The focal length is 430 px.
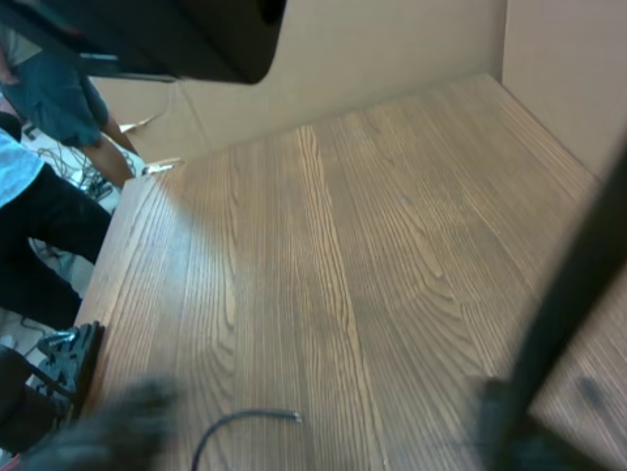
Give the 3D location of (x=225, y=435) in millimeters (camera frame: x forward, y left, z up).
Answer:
(475, 98, -222)

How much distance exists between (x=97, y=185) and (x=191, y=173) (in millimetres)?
2065

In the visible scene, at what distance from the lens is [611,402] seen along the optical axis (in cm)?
39.0

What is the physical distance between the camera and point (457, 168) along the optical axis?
680 millimetres

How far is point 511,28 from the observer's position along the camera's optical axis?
0.719 meters

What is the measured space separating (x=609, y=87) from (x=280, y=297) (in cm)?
50.3

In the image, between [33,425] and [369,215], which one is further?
[369,215]

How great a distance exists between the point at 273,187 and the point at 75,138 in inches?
55.91

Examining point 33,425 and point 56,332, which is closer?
point 33,425

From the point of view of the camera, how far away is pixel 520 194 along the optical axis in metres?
0.602

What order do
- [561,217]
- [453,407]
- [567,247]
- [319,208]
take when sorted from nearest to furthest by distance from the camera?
[453,407]
[567,247]
[561,217]
[319,208]

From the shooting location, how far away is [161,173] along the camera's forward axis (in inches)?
36.31

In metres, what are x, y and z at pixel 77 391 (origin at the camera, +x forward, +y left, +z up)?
(0.546, 0.299, -0.198)

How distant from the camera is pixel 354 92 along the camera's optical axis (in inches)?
34.54

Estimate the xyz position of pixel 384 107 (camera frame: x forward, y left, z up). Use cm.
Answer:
(86.6, -14.7, 26.2)

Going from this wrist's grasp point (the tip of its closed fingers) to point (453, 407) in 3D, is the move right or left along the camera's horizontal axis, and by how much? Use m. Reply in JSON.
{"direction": "right", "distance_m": 0.140}

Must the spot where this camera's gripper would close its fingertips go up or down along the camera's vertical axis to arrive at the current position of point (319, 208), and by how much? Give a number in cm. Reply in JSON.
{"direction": "up", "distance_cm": 7.9}

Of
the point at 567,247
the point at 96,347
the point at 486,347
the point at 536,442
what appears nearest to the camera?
the point at 536,442

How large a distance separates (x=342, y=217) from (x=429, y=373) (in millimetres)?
288

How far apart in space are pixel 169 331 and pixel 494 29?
80.9cm

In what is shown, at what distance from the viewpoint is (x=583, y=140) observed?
592 mm

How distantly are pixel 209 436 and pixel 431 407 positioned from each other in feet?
0.813

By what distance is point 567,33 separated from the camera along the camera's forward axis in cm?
56.5

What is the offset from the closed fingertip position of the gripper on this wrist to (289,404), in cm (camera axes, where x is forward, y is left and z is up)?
(38.3, 3.0, -15.6)

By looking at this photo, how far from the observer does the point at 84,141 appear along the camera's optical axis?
6.002 feet

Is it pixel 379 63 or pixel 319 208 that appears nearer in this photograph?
pixel 319 208

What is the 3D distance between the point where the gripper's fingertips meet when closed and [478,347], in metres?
0.420
